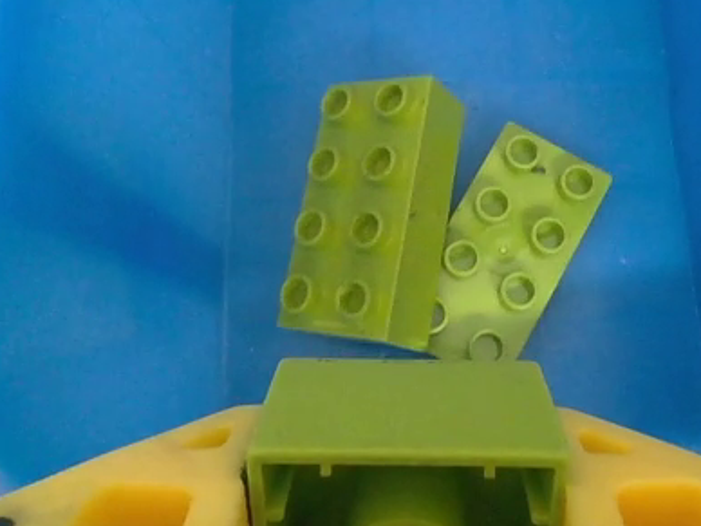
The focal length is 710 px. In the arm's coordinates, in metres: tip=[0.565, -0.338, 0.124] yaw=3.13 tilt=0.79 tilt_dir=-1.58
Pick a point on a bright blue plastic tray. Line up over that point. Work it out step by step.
Bright blue plastic tray: pixel (80, 149)
Where the gripper would land: (403, 450)
Gap right in the image ≈ -0.052 m
Gap up in the image ≈ 0.044 m
Image right, in the arm's axes = (cos(yaw), sin(yaw)) = (cos(3.13), sin(3.13)) = (-1.000, 0.012)
Image up, in the arm's axes = (-sin(yaw), cos(yaw)) = (-0.012, -1.000)
Move = gap right × image right + gap up × image up = -0.052 × (-1.000, 0.012) + 0.044 × (-0.012, -1.000) = (0.051, -0.045) m
Target = tip + move = (0.565, -0.338) + (0.051, -0.045) = (0.616, -0.383) m
Distance to move = √(0.051² + (-0.045)²) = 0.068 m
Lined up already (within 0.02 m)? 0.068 ≥ 0.02, so no
